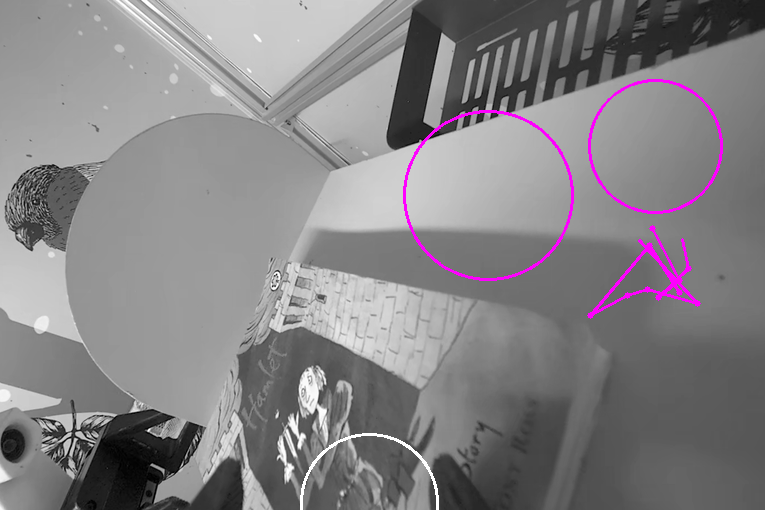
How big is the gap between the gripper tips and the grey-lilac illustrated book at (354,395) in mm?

52 millimetres

